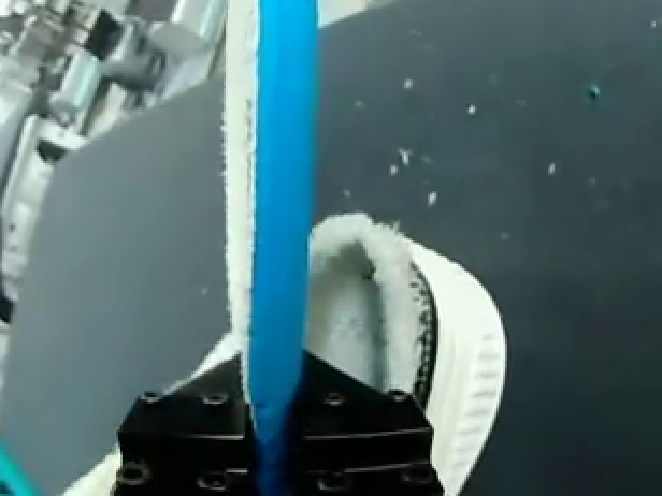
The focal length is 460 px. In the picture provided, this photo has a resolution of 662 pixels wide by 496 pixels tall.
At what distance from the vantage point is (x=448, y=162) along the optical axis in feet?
0.589

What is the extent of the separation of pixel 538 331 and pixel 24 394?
0.507m

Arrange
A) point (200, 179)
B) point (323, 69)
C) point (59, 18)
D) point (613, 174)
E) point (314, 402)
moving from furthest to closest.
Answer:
1. point (59, 18)
2. point (200, 179)
3. point (323, 69)
4. point (613, 174)
5. point (314, 402)

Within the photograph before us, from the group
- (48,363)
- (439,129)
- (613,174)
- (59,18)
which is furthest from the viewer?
(59,18)

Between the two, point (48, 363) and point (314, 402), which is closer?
point (314, 402)

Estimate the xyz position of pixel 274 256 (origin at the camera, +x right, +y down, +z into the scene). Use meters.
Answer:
(-0.009, 0.001, 0.076)

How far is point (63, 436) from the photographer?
32.3cm

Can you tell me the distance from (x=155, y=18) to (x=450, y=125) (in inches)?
70.55

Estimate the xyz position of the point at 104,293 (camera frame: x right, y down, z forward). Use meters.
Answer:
(-0.182, 0.041, 0.336)

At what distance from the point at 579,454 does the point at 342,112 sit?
186 mm

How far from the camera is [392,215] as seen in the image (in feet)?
0.623

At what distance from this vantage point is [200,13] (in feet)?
5.400

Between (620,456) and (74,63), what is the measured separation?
127.25 inches

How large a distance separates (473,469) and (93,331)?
1.009ft

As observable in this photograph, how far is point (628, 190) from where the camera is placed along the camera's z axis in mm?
131

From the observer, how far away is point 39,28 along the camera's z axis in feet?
9.011

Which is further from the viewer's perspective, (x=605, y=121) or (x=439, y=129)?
(x=439, y=129)

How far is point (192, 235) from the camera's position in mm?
277

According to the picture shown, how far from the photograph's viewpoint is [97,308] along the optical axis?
338mm

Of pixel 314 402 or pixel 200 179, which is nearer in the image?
pixel 314 402

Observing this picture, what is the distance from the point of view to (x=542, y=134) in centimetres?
15.6

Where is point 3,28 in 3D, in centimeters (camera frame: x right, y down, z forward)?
(-247.8, -162.8, 249.9)
